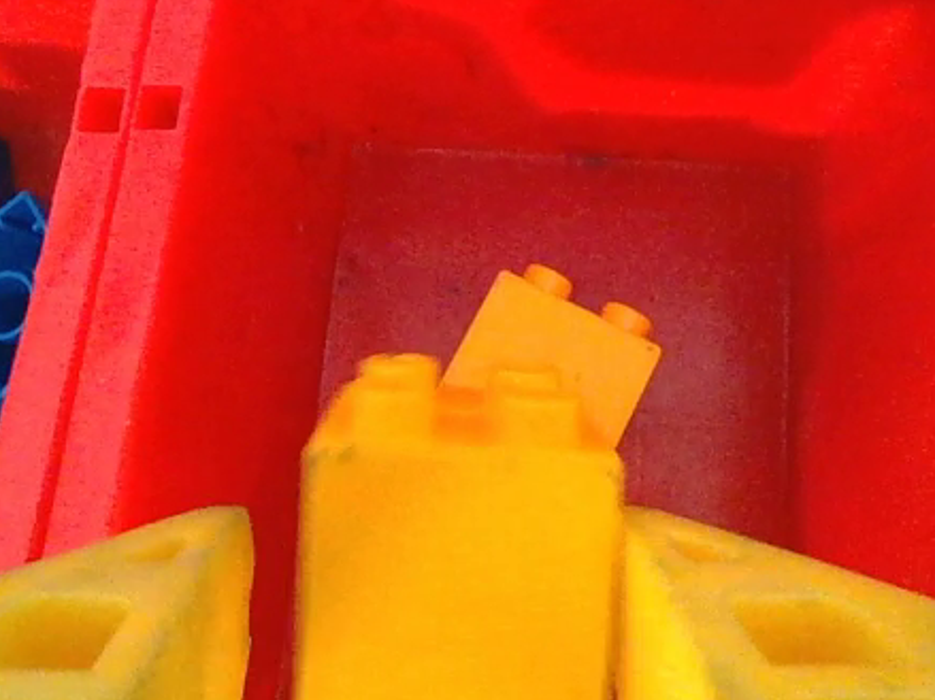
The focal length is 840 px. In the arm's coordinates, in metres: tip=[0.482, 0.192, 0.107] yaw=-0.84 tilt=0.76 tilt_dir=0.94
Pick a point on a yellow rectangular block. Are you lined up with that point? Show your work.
Yellow rectangular block: at (458, 562)
Where the gripper would land if lowered straight down: (431, 548)
Gap right in the image ≈ 0.005 m
Gap up in the image ≈ 0.000 m
Image right, in the arm's axes = (cos(yaw), sin(yaw)) = (cos(-0.84), sin(-0.84)) = (0.667, -0.745)
Image up, in the arm's axes = (-sin(yaw), cos(yaw)) = (0.745, 0.667)
Move = gap right × image right + gap up × image up = 0.005 × (0.667, -0.745) + 0.000 × (0.745, 0.667) = (0.003, -0.004) m
Goal = tip + move = (0.482, 0.192) + (0.003, -0.004) = (0.485, 0.188) m
Length of the move = √(0.003² + (-0.004)²) = 0.005 m
Lined up (within 0.02 m)? 0.005 < 0.02, so yes
